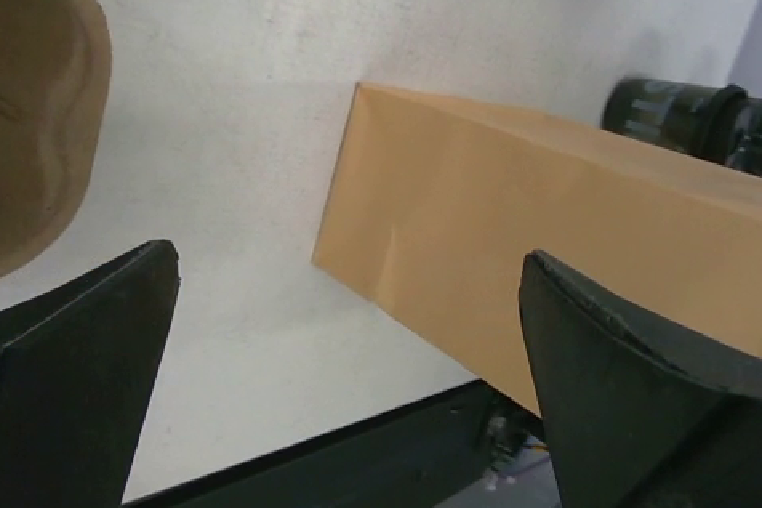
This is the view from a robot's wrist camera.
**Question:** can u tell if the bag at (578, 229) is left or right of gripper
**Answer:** Right for the bag at (578, 229).

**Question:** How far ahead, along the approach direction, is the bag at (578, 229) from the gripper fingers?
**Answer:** 0.068 m forward.

